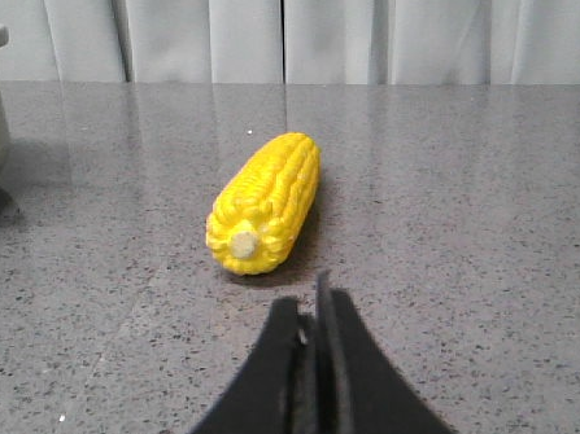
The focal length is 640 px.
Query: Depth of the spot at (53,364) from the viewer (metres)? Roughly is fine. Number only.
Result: 0.29
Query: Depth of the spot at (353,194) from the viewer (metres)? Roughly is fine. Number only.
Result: 0.45
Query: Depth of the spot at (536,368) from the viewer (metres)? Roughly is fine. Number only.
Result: 0.27
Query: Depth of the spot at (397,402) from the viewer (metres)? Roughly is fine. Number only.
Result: 0.08
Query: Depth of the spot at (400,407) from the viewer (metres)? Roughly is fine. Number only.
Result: 0.08
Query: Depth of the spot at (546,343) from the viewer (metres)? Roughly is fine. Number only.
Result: 0.29
